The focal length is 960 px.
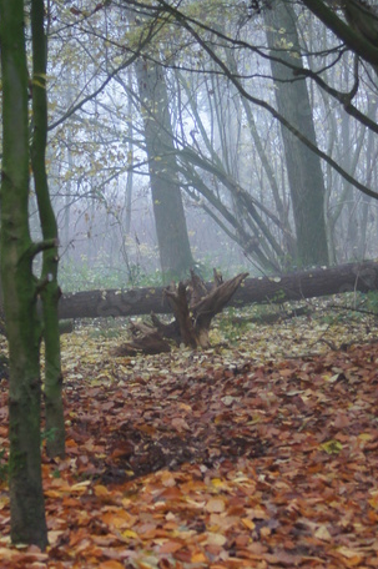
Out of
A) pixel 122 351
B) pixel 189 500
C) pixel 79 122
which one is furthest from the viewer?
pixel 79 122

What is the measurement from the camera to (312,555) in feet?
11.3

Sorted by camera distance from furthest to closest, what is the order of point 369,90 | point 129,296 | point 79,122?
point 369,90 > point 79,122 > point 129,296

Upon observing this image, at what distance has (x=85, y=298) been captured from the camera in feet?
36.1

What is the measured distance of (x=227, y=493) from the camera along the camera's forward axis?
413cm

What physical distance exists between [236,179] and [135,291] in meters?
6.48

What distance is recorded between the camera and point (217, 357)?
7774 mm

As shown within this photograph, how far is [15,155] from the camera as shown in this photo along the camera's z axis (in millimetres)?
2969

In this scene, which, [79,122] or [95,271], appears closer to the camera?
[79,122]

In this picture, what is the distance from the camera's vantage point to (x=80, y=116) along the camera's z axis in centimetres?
1765

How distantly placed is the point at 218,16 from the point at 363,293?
542cm

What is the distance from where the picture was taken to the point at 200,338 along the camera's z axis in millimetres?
8486

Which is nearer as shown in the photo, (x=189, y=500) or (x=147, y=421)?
(x=189, y=500)

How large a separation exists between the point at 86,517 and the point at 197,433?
163 cm

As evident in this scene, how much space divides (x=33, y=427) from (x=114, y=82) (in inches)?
791

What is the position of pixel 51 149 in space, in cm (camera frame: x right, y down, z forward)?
(-235, -231, 1653)

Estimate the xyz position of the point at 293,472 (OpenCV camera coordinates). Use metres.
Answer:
(0.50, 0.90, 4.54)

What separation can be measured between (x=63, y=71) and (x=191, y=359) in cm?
1078

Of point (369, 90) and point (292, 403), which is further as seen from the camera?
point (369, 90)

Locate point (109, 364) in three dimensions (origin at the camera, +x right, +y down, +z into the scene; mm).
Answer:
(-665, 673, 7947)

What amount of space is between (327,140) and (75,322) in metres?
14.1

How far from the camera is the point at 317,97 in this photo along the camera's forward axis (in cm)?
2473

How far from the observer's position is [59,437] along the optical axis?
4.52 metres
